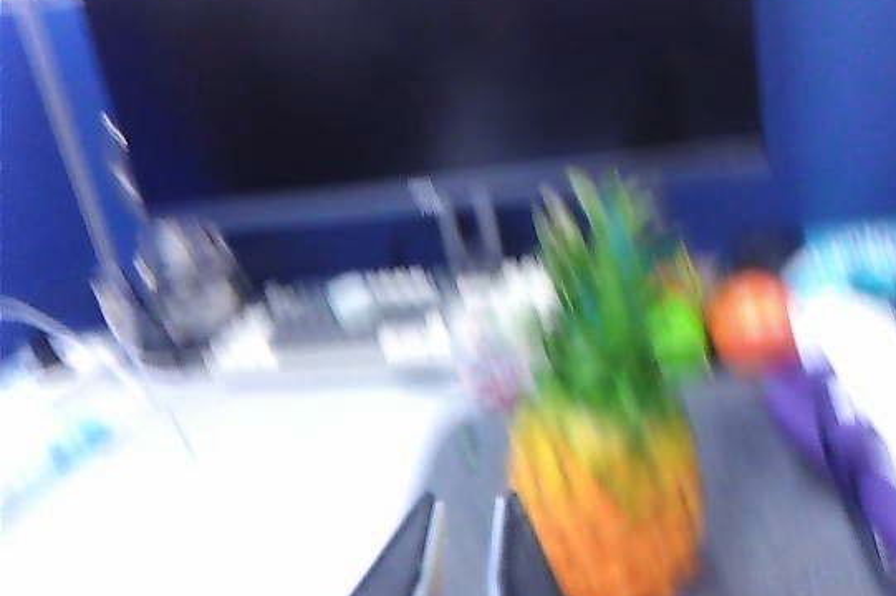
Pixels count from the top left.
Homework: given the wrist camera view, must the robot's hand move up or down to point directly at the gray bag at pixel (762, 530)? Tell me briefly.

Looks like down.

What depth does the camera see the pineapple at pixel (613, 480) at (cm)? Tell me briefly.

Looks like 35.2 cm.

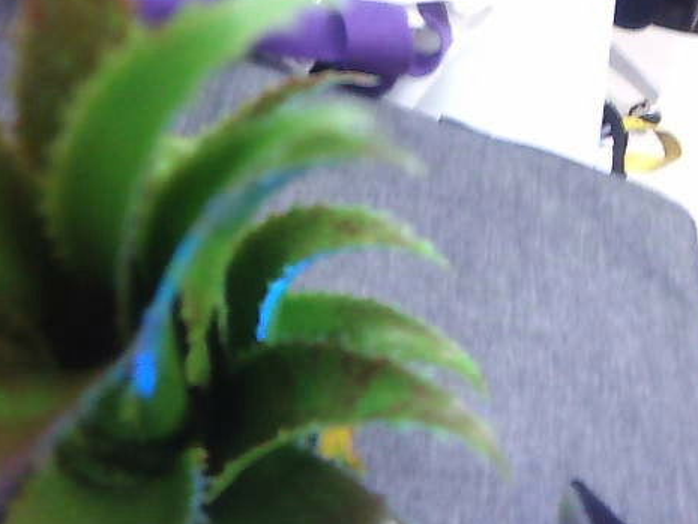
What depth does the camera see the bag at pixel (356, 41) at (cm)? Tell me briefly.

Looks like 31.7 cm.

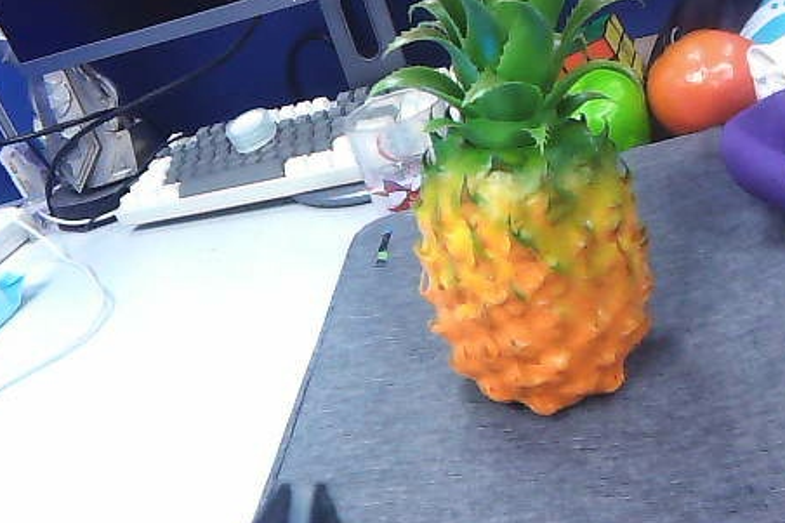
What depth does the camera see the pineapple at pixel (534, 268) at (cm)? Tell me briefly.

Looks like 31.4 cm.

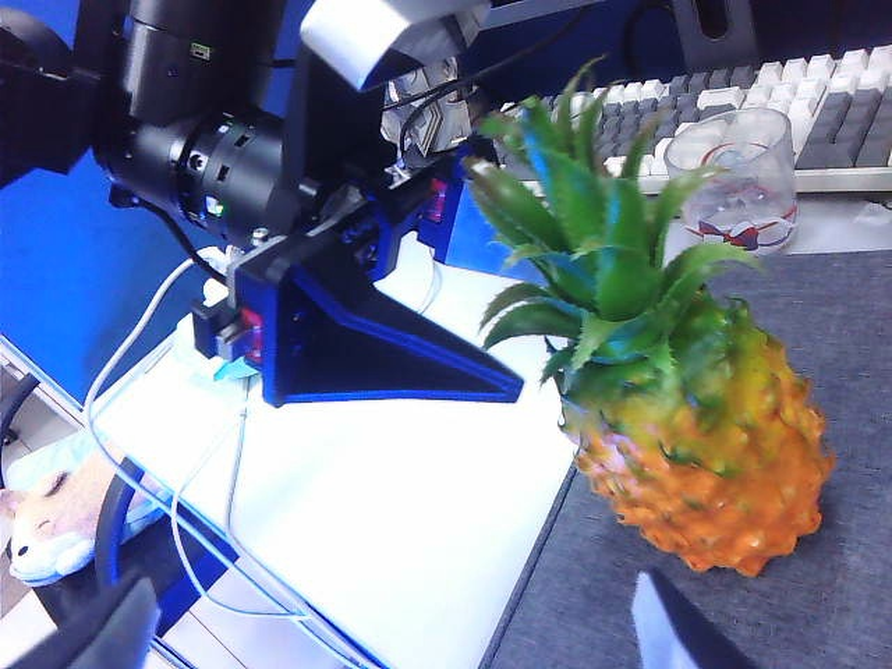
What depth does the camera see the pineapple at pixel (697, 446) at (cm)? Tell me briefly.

Looks like 22.1 cm.

